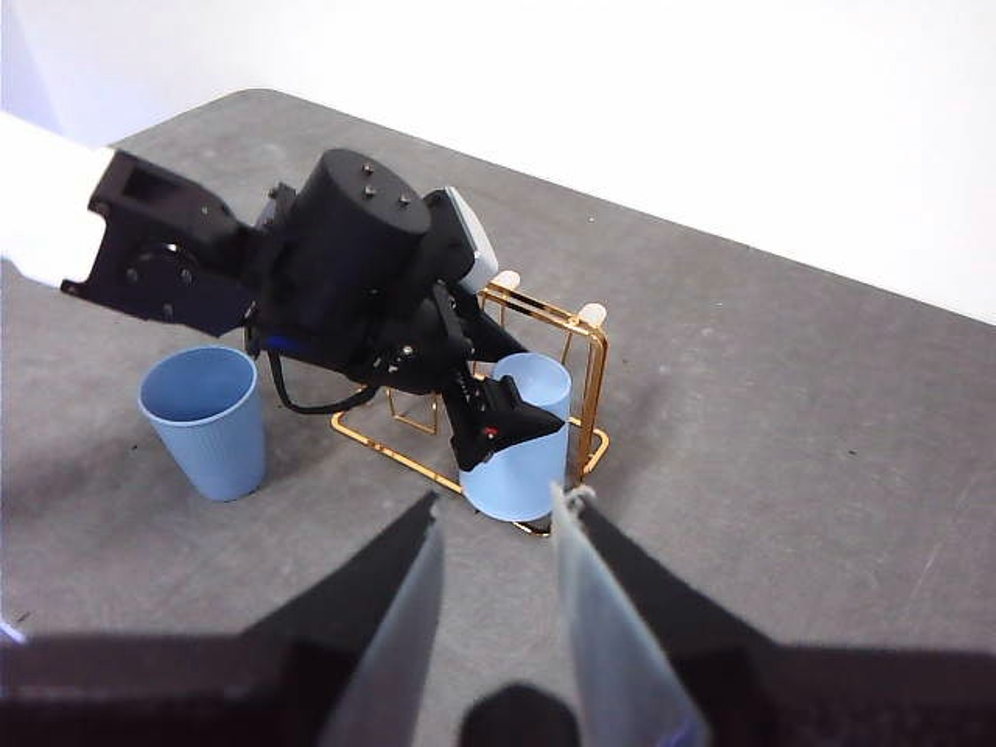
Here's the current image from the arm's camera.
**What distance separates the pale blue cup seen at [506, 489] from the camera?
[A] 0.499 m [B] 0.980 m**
[A] 0.499 m

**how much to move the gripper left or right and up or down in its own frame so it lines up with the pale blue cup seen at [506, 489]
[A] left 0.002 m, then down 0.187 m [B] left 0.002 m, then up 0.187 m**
[A] left 0.002 m, then down 0.187 m

